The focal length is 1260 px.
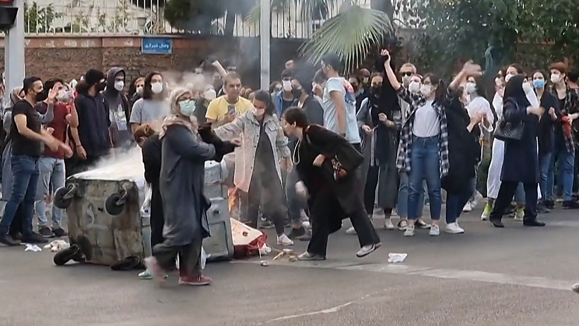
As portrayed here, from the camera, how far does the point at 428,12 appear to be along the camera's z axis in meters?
20.8

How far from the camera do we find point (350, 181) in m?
11.1

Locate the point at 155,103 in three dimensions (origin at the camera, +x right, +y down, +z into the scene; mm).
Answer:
(-1525, -670, 14216)

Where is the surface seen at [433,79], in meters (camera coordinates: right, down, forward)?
(1.46, -0.85, 12.81)

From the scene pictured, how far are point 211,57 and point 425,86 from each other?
32.8ft

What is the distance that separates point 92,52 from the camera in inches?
864

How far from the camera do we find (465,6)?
20.4 m

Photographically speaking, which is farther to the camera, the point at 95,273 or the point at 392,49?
the point at 392,49

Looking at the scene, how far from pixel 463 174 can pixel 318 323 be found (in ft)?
15.9

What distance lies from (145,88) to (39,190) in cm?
193

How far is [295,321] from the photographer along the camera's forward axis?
8.42 metres

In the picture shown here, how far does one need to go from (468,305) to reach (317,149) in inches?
106

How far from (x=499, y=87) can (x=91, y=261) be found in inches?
248

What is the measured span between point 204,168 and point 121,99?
498 centimetres

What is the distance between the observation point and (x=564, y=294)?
9.24 meters

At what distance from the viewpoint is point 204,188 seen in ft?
35.0

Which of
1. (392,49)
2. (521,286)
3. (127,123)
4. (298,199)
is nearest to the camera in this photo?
(521,286)

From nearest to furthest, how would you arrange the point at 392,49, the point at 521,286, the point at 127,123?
the point at 521,286 → the point at 127,123 → the point at 392,49

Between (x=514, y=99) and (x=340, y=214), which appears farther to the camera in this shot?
(x=514, y=99)

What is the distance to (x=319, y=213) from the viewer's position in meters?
11.2

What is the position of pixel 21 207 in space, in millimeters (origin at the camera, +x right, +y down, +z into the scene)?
(-2758, 463, 12901)

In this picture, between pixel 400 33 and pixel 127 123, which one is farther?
pixel 400 33

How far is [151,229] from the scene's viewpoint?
1046 centimetres
